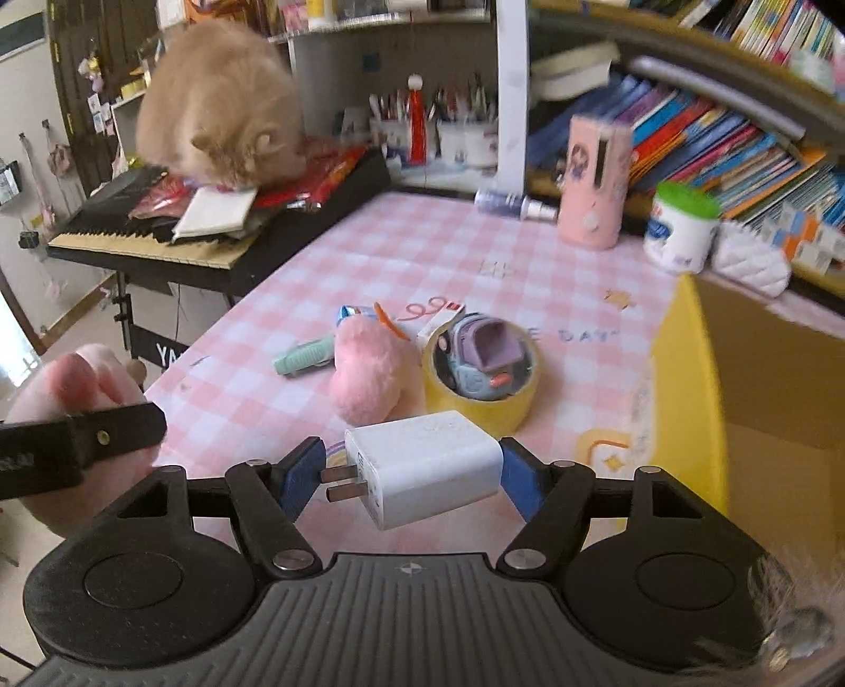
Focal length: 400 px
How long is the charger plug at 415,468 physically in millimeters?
53
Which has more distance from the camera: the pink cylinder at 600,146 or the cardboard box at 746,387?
pink cylinder
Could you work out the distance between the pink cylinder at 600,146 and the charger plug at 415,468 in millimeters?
434
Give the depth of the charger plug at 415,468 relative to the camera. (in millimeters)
119
